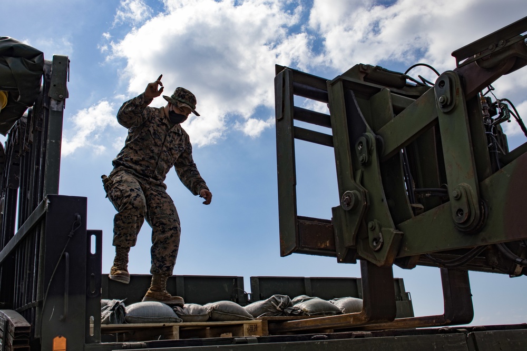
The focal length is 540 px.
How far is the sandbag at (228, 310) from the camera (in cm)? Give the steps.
Edge pixels: (209, 318), (253, 316)
Real size ≈ 30.9 cm
Apparent size = √((253 − 209)² + (318 − 316)²) = 44 px
Distance from the camera = focal length × real size ÷ apparent size = 540 × 30.9 ÷ 44 = 379.2 cm
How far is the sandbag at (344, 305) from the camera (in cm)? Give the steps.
Edge pixels: (331, 303), (362, 299)
Real size ≈ 27.9 cm
Apparent size = √((362 − 331)² + (303 − 299)²) = 31 px
Distance from the camera = focal length × real size ÷ apparent size = 540 × 27.9 ÷ 31 = 486.0 cm
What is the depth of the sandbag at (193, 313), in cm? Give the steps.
Edge pixels: (174, 311), (210, 309)
Real size ≈ 25.0 cm
Apparent size = √((210 − 174)² + (311 − 309)²) = 36 px
Distance from the camera = focal length × real size ÷ apparent size = 540 × 25.0 ÷ 36 = 375.0 cm
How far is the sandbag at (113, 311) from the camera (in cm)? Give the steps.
Edge pixels: (113, 299), (113, 324)
Real size ≈ 15.8 cm
Apparent size = 324 − 299 = 25 px
Distance from the camera = focal length × real size ÷ apparent size = 540 × 15.8 ÷ 25 = 341.3 cm
